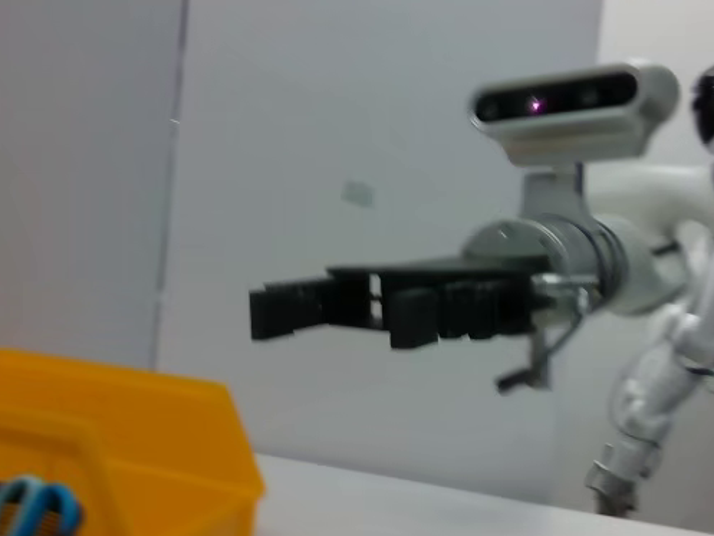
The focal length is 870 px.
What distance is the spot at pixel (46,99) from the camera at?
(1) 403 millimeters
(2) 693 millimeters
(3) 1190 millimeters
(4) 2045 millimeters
2
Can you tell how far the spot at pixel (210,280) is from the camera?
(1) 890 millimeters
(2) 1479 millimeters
1
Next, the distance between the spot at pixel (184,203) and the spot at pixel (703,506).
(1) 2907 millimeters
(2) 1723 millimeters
2
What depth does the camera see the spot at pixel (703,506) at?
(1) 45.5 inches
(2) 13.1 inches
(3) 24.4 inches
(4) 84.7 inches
4
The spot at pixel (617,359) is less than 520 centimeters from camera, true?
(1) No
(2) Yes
2
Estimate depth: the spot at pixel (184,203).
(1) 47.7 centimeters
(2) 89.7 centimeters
2
